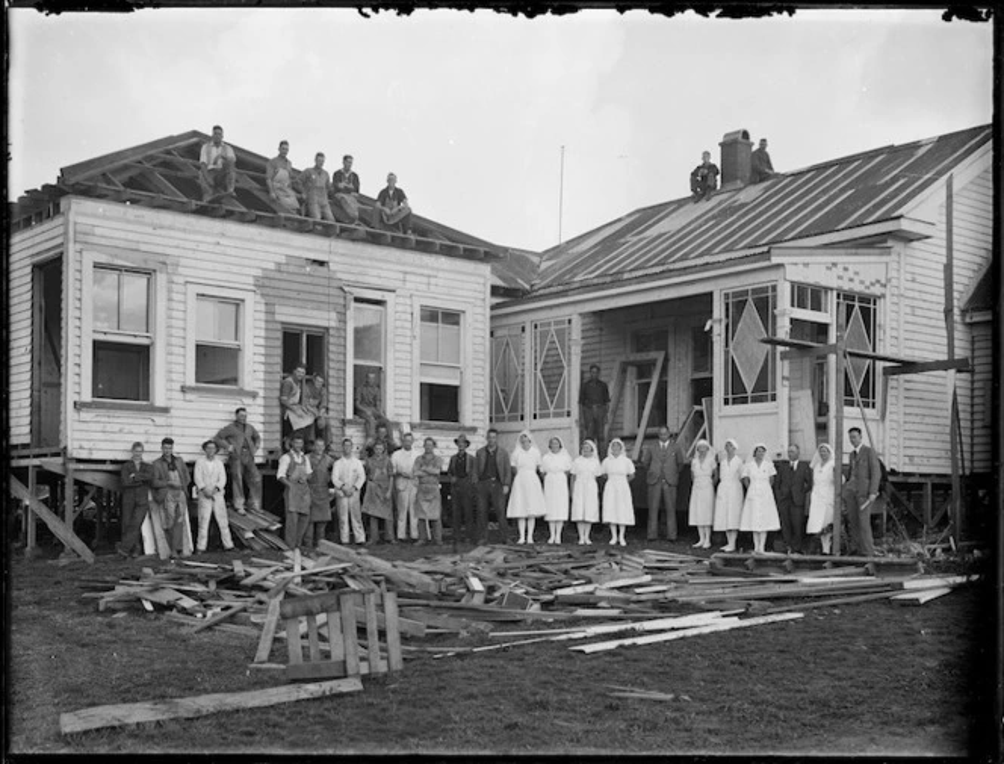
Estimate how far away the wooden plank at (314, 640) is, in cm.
1106.2
